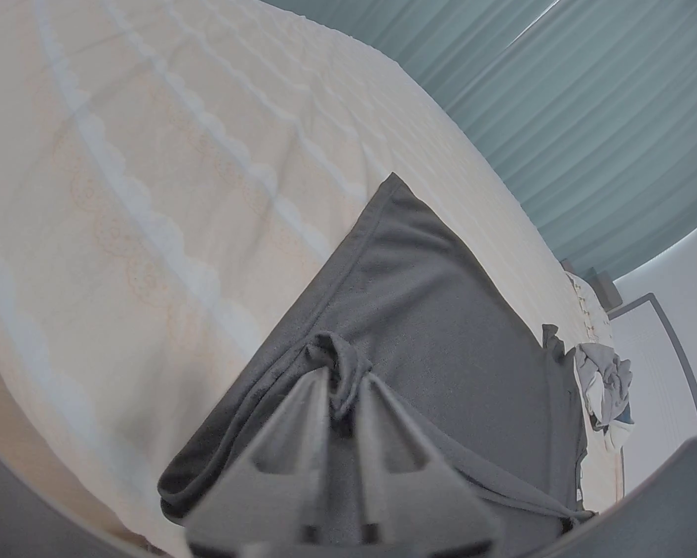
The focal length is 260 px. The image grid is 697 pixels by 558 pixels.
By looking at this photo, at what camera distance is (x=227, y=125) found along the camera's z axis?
0.15m

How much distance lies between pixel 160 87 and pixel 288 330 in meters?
0.19

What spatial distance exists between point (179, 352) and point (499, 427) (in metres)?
0.24

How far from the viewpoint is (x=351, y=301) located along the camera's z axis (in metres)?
0.16

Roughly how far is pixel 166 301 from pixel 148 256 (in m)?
0.02

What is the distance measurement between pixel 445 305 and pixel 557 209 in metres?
1.70

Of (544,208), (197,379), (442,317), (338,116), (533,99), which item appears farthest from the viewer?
(544,208)

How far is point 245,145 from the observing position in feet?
0.52

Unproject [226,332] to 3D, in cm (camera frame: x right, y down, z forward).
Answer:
(-5.5, 2.6, 11.0)

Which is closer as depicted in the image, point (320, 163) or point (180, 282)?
point (180, 282)

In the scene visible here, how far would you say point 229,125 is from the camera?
0.513ft

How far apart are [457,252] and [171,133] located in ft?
0.92

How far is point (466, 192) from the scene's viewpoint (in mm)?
472

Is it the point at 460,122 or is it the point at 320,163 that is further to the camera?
the point at 460,122

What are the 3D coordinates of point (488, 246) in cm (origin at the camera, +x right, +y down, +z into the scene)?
(23.6, -4.9, 40.1)

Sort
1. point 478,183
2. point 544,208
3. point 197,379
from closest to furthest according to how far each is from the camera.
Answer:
point 197,379 → point 478,183 → point 544,208

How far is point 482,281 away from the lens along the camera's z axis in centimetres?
28.0

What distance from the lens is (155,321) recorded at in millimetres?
92

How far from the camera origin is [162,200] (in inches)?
4.30

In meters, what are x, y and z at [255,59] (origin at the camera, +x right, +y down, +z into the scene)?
(-0.108, -0.251, 0.221)

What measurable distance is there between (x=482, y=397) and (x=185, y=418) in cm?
20.8

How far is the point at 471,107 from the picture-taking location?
1.19 metres

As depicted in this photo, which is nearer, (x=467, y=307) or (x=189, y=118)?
(x=189, y=118)
